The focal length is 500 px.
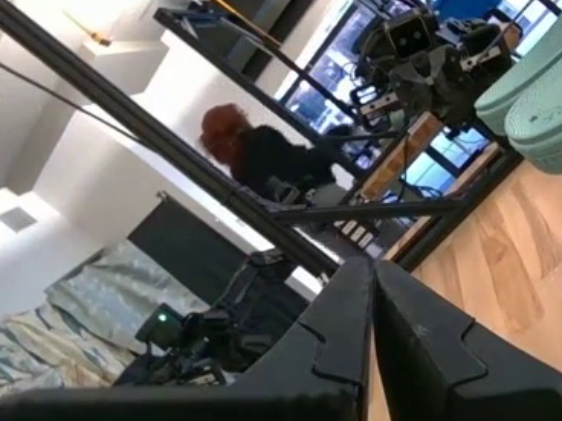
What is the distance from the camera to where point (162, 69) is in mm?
4224

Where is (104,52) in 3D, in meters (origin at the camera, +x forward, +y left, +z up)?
(3.645, 1.235, 1.121)

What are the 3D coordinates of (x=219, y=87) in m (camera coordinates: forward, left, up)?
(4.108, 0.490, 0.999)

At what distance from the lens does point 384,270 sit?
0.10m

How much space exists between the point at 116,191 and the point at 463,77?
377.5 centimetres

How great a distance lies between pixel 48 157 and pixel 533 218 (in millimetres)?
4193

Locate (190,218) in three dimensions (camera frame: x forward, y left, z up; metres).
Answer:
(3.646, 0.632, -0.057)

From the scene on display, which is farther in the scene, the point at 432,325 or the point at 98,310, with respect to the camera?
the point at 98,310

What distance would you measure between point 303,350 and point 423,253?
0.76 metres

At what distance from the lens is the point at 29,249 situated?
152.68 inches

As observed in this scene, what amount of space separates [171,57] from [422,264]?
383.2 cm

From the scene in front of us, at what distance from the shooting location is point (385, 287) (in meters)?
0.09

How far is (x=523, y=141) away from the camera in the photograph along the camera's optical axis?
22.1cm

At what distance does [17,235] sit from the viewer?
155.11 inches

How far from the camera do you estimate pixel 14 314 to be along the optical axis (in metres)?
3.31

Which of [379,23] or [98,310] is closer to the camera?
[379,23]

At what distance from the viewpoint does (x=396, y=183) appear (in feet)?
6.15

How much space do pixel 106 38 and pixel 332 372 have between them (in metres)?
3.89

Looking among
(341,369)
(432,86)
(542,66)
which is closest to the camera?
(341,369)

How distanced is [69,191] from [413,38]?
4027mm

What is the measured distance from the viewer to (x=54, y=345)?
10.511ft

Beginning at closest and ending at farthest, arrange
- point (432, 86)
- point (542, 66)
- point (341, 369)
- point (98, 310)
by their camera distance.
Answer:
point (341, 369) < point (542, 66) < point (432, 86) < point (98, 310)

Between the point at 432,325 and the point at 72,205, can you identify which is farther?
the point at 72,205
